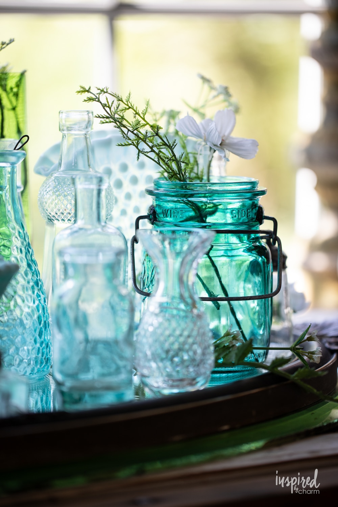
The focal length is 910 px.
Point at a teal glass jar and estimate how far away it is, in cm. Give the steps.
Pixel: (223, 255)
Endpoints: (197, 182), (259, 360)
Size in pixels = sqrt((259 - 197)^2 + (360 - 182)^2) = 188 px
True size: about 12.2 cm
Distance = focal length * true size / size in pixels = 910 * 12.2 / 188 = 59.1 cm
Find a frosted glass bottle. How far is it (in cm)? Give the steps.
Pixel: (64, 182)
Endpoints: (47, 294), (82, 110)
Size in pixels = sqrt((82 - 47)^2 + (294 - 110)^2) = 187 px
True size: about 12.8 cm
Distance = focal length * true size / size in pixels = 910 * 12.8 / 187 = 62.3 cm
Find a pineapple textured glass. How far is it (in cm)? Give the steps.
Pixel: (174, 315)
Endpoints: (173, 391), (174, 228)
Size in pixels = sqrt((174 - 173)^2 + (391 - 228)^2) = 163 px
True size: about 9.2 cm
Distance = focal length * true size / size in pixels = 910 * 9.2 / 163 = 51.4 cm
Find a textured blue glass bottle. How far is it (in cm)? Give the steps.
Pixel: (92, 305)
Endpoints: (88, 173), (94, 404)
Size in pixels = sqrt((94 - 88)^2 + (404 - 173)^2) = 231 px
True size: about 12.7 cm
Distance = focal length * true size / size in pixels = 910 * 12.7 / 231 = 50.0 cm
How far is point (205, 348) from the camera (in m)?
0.511
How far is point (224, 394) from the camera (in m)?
0.518
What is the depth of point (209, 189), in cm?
57.7
